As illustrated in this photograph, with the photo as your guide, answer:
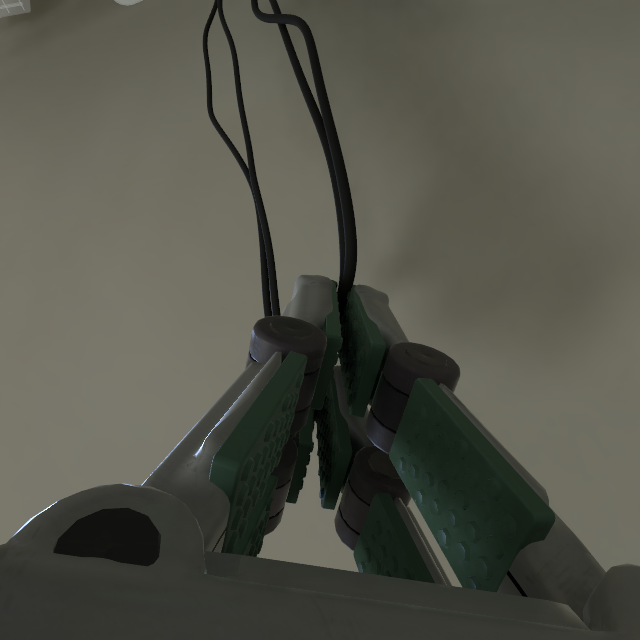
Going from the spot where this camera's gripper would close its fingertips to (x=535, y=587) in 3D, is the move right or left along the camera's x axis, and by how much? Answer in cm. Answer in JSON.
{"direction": "right", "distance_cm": 2.5}

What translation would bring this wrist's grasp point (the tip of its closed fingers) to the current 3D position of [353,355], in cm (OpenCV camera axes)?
(0.6, -0.7, -2.3)

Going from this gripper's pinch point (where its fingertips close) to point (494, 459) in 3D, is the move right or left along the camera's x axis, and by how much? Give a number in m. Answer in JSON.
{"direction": "right", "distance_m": 0.024}

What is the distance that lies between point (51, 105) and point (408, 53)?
510 millimetres

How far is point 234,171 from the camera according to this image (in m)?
0.45

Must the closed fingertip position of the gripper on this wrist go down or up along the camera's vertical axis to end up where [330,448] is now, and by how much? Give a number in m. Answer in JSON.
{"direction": "down", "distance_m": 0.018}

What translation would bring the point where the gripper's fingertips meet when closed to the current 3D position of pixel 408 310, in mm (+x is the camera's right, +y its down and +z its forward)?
(68, -24, 198)

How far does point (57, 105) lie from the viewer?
1.969 ft

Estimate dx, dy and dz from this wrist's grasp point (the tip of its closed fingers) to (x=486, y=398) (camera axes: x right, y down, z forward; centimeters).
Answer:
(11.2, 3.7, 15.5)

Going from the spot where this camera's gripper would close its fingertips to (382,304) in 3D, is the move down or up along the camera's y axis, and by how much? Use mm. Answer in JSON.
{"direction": "up", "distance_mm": 21}

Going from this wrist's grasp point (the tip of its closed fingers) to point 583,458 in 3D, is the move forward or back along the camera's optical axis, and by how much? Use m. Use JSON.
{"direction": "forward", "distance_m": 0.126}

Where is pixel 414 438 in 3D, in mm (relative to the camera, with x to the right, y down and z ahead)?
(18, 23, 80)

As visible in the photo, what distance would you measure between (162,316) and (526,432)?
30.9 centimetres

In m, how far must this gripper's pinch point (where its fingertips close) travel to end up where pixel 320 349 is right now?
0.05

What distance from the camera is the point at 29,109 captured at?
0.61 metres

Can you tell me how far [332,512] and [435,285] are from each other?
18.5cm

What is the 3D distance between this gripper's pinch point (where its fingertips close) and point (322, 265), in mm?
245

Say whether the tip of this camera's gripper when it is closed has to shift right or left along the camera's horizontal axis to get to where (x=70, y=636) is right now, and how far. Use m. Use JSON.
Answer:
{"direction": "left", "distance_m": 0.018}

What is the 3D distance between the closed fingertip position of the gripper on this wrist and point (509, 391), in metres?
0.20

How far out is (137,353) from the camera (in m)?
0.37
